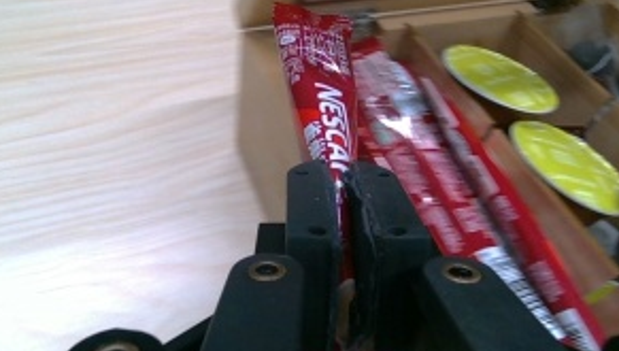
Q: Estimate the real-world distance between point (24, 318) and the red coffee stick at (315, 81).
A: 6.3 inches or so.
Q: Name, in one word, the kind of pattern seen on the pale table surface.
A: Woodgrain
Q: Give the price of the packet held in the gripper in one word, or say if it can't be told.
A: Unknown
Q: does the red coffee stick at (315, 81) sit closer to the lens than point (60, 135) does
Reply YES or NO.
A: YES
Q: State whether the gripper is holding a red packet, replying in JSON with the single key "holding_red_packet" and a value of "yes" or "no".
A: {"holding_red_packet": "yes"}
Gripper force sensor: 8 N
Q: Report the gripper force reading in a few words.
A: The force is 8 N.
